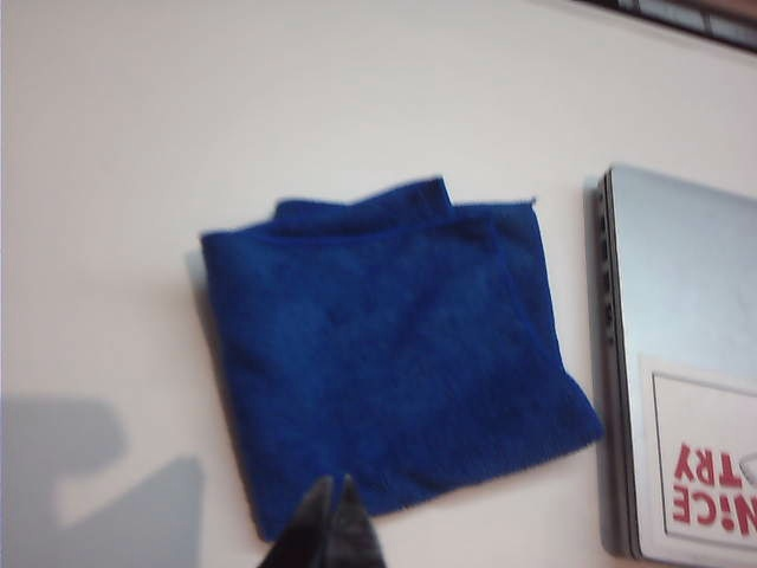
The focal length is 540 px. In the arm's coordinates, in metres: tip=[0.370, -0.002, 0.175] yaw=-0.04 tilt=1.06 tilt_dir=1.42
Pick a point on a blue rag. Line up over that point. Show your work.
Blue rag: at (385, 320)
Spot straight below the gripper: (287, 562)
Offset right in the picture ≈ 0.034 m
Offset up in the picture ≈ 0.106 m
Picture right, in the arm's axes = (cos(yaw), sin(yaw)) = (cos(-0.04), sin(-0.04)) = (0.999, -0.040)
Picture up, in the arm's axes = (-sin(yaw), cos(yaw)) = (0.040, 0.999)
Move = offset right × picture right + offset up × picture up = 0.034 × (0.999, -0.040) + 0.106 × (0.040, 0.999) = (0.038, 0.105) m
New position = tip + move = (0.370, -0.002) + (0.038, 0.105) = (0.408, 0.103) m
Distance to move = √(0.038² + 0.105²) = 0.112 m
Already lined up (within 0.02 m)? 0.112 ≥ 0.02, so no
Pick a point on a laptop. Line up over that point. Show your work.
Laptop: at (677, 239)
Spot straight below the gripper: (287, 562)
Offset right in the picture ≈ 0.209 m
Offset up in the picture ≈ 0.180 m
Picture right, in the arm's axes = (cos(yaw), sin(yaw)) = (cos(-0.04), sin(-0.04)) = (0.999, -0.040)
Picture up, in the arm's axes = (-sin(yaw), cos(yaw)) = (0.040, 0.999)
Move = offset right × picture right + offset up × picture up = 0.209 × (0.999, -0.040) + 0.180 × (0.040, 0.999) = (0.216, 0.171) m
New position = tip + move = (0.370, -0.002) + (0.216, 0.171) = (0.586, 0.169) m
Distance to move = √(0.216² + 0.171²) = 0.275 m
Already lined up (within 0.02 m)? 0.275 ≥ 0.02, so no
